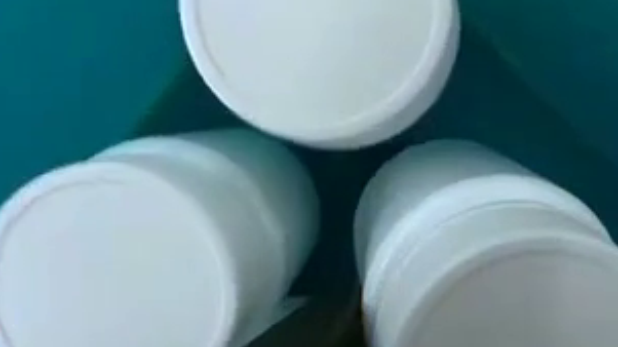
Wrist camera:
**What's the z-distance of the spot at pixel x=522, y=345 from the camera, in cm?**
Roughly 7 centimetres from the viewpoint.

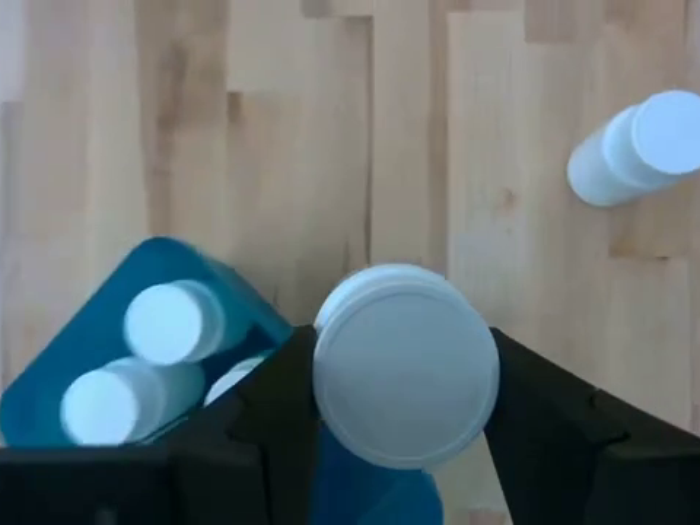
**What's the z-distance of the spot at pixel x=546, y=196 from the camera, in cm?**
Roughly 26 centimetres from the viewpoint.

